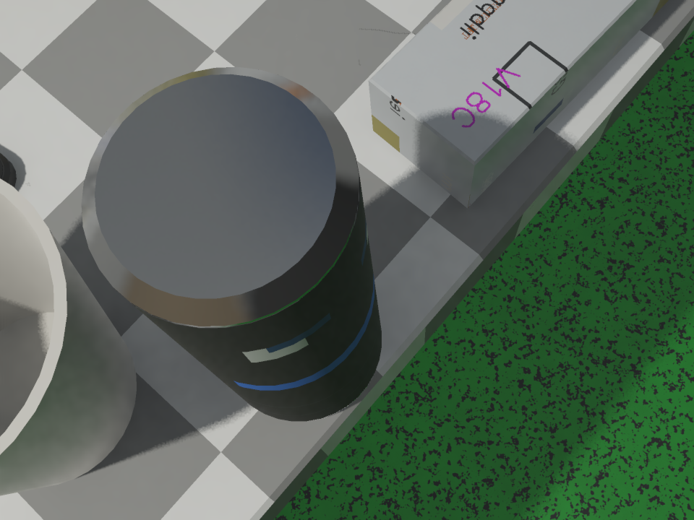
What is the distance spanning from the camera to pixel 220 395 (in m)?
0.28

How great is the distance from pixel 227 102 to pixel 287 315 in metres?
0.04

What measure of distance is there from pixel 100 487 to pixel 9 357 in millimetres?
54

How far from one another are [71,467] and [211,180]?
132 mm

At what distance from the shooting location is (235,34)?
12.71 inches

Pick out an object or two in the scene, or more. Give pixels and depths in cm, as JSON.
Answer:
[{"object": "can", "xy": [242, 235], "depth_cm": 15.2}]

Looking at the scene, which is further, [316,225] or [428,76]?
[428,76]

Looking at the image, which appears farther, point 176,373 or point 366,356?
point 176,373

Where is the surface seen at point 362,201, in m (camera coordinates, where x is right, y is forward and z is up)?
(0.003, 0.167, 0.012)

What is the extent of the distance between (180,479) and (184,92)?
15.2 centimetres

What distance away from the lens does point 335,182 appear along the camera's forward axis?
6.06 inches

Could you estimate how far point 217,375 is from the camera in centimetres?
21.5

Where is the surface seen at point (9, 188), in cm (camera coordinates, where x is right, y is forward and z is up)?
(-8.1, 20.4, 1.7)

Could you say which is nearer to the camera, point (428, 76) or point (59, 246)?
point (59, 246)

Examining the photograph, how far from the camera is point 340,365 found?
217 millimetres

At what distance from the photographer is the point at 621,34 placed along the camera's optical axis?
29.1 centimetres

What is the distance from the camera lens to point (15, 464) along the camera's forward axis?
199 millimetres

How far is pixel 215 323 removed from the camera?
0.15 metres
